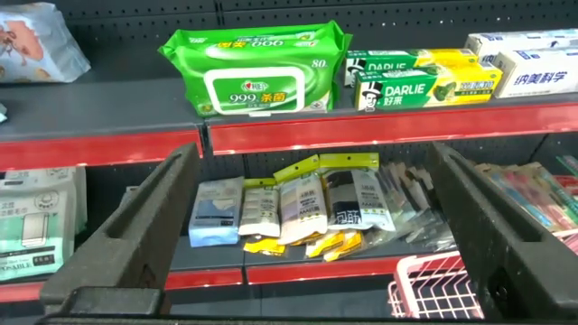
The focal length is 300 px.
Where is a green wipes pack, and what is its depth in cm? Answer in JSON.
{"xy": [257, 67], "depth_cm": 33.2}
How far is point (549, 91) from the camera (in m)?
0.432
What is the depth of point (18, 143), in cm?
39.7
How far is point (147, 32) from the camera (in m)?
0.591
